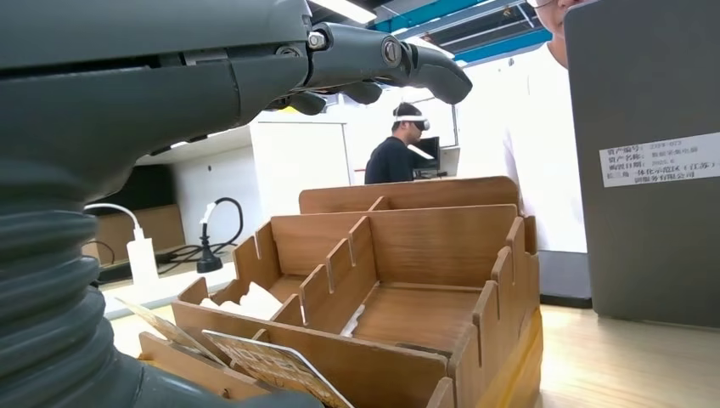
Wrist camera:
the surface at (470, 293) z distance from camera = 21 cm
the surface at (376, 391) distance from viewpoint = 14 cm
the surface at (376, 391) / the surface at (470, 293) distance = 9 cm
